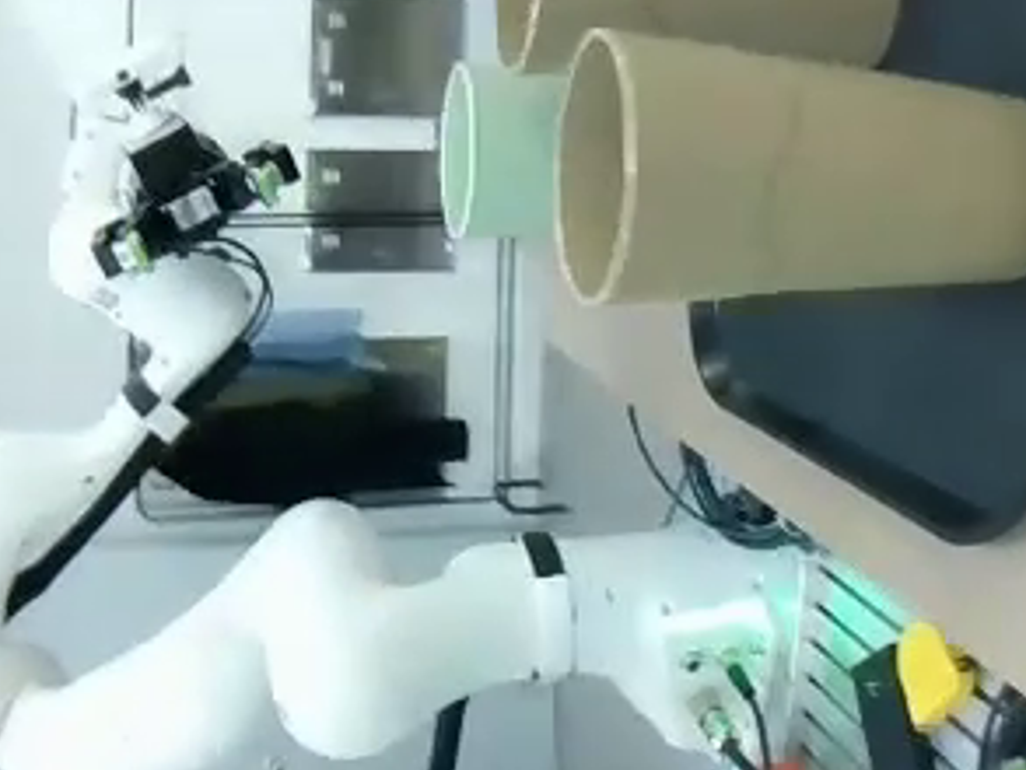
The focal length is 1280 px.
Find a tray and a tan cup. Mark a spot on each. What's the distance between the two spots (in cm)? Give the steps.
Tray: pixel (933, 393), depth ≈ 49.5 cm
Tan cup: pixel (723, 173), depth ≈ 36.0 cm
Difference across the image ≈ 11.1 cm
Depth difference = 49.5 − 36.0 = 13.5 cm
Distance = √(difference across the image² + depth difference²) = √(11.1² + 13.5²) = 17.5 cm
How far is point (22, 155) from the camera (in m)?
3.904
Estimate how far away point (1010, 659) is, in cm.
45.0
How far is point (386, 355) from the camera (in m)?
4.330
